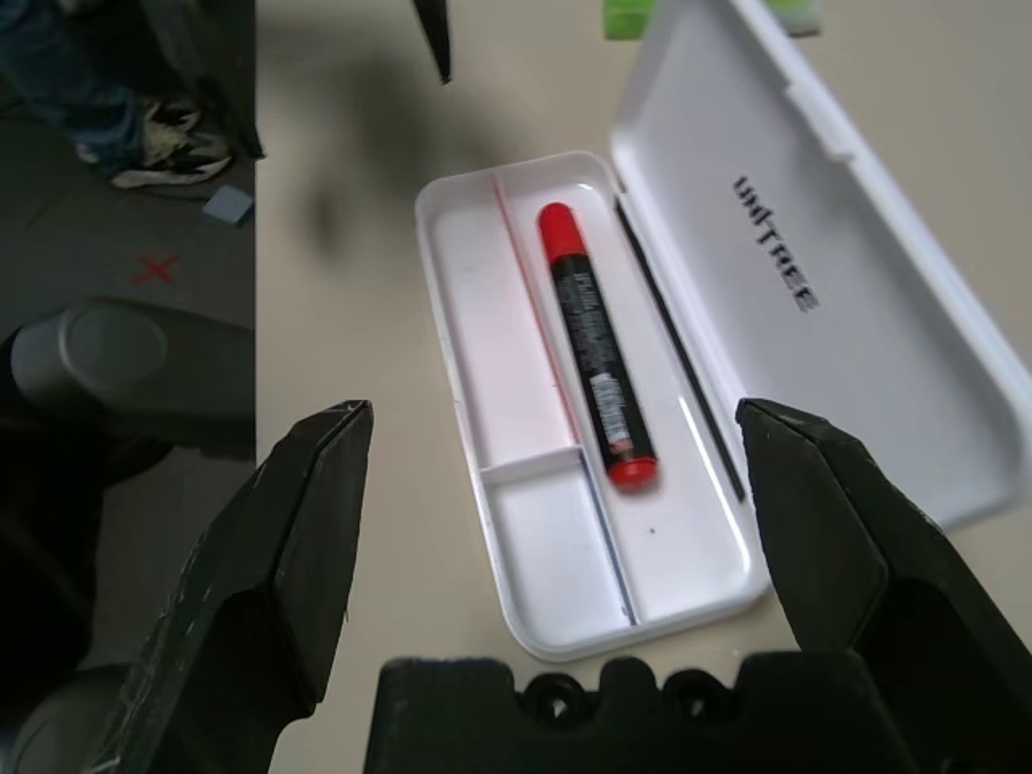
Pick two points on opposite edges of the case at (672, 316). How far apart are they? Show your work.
Physical size ~ 14.9 cm
Edges: (455, 401), (919, 221)
Apparent size = sqrt((919 - 455)**2 + (401 - 221)**2) = 498 px
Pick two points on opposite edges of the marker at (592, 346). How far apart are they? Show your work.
Physical size ~ 1.6 cm
Edges: (574, 353), (616, 339)
Apparent size = sqrt((616 - 574)**2 + (353 - 339)**2) = 44 px
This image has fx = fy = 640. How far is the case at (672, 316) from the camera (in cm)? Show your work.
Depth = focal length * physical size / apparent size = 640 * 14.9 / 498 = 19.1 cm
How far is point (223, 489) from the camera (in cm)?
100.1
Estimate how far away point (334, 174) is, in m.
0.30
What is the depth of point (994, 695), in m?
0.06
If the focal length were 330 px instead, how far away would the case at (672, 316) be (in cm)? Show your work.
Depth = focal length * physical size / apparent size = 330 * 14.9 / 498 = 9.9 cm
